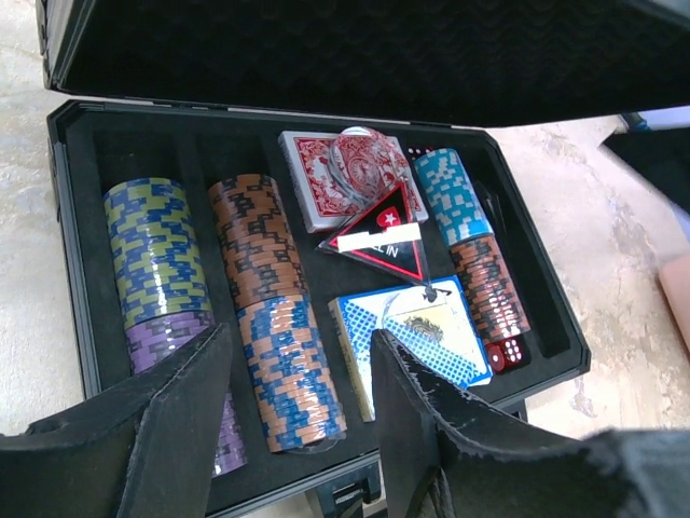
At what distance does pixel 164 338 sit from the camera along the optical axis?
189mm

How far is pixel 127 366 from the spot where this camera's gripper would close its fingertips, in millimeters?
90

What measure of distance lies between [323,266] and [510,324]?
130mm

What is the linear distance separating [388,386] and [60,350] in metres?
0.191

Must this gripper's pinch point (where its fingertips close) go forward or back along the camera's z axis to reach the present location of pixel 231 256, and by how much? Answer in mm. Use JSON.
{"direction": "forward", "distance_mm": 80}

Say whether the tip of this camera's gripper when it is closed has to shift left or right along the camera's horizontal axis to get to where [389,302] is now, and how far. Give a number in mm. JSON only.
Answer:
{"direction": "right", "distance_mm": 39}

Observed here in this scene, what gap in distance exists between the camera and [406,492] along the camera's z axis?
0.091 meters

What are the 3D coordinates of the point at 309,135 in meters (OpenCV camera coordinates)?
(-0.022, -0.076, 0.285)

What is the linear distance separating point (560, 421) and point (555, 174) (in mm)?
283

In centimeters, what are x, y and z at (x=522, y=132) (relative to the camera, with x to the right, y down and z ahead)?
(20.2, -14.5, 54.0)

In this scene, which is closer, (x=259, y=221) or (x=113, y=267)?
(x=113, y=267)

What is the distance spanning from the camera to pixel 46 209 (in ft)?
0.811

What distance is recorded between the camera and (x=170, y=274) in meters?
0.200

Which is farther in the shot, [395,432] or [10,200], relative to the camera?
[10,200]

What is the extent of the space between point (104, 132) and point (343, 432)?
0.617 ft

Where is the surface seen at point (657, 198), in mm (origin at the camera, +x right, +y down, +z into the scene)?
(427, -84, 654)

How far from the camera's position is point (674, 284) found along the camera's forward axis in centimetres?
53.6

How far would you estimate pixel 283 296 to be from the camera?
0.732 feet

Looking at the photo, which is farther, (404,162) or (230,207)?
(404,162)

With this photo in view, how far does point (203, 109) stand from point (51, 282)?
12.4 cm

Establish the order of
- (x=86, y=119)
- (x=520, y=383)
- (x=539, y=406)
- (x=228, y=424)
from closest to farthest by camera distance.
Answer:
(x=228, y=424) < (x=86, y=119) < (x=520, y=383) < (x=539, y=406)

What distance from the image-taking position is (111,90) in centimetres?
21.5

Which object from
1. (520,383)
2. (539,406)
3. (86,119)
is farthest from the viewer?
(539,406)

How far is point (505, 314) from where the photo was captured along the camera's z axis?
0.302 meters

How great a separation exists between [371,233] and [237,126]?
100 millimetres

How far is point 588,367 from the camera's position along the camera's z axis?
0.347 m

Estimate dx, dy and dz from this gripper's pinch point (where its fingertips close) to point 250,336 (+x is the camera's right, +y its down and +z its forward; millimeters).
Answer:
(-30, 11, 70)
